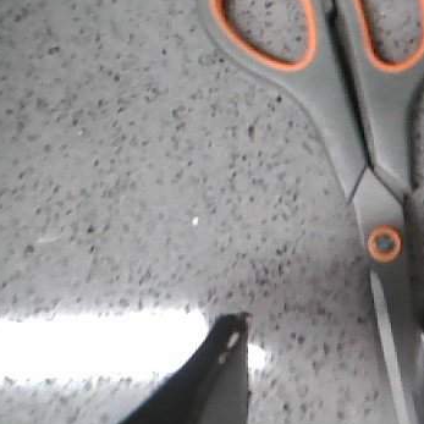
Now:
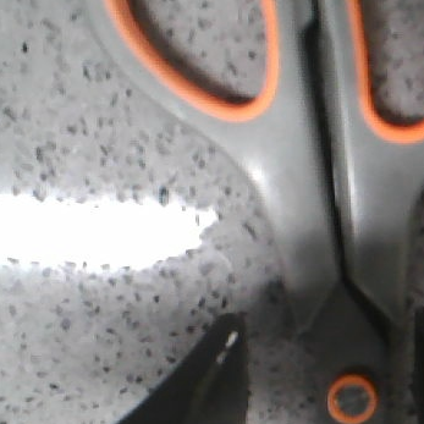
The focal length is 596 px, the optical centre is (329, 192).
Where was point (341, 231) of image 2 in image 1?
[364, 131]
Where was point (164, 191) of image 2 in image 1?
[251, 128]
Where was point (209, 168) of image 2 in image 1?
[278, 110]
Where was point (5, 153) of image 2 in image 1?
[154, 115]
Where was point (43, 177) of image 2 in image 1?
[177, 128]
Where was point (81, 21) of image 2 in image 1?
[196, 31]
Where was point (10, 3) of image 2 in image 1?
[154, 27]
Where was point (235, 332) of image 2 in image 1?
on the gripper
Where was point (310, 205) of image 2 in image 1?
[343, 118]
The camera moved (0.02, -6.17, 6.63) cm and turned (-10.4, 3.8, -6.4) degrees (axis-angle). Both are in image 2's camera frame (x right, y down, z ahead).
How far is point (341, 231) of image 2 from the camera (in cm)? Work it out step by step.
Match in image 1: (364, 131)
Lens distortion: small
Without the rotation = (364, 131) rotated by (10.4, -3.8, 6.4) degrees = (338, 21)
Shift in y = 21 - 231 = -210 px
Pixels from centre = 21 - 192 = -171 px
Depth = (focal length × move down - pixels from centre × move ahead) / shift = (596 × (-6.17) - (-171) × 6.63) / (-210) = (-3677.32 - (-1133.73)) / (-210) = -2543.59 / (-210) = 12.1 cm
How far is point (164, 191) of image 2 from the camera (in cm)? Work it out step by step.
Match in image 1: (251, 128)
Lens distortion: small
Without the rotation = (251, 128) rotated by (10.4, -3.8, 6.4) degrees = (221, 3)
Shift in y = 3 - 191 = -188 px
Pixels from centre = 3 - 192 = -189 px
Depth = (focal length × move down - pixels from centre × move ahead) / shift = (596 × (-6.17) - (-189) × 6.63) / (-188) = (-3677.32 - (-1253.07)) / (-188) = -2424.25 / (-188) = 12.9 cm
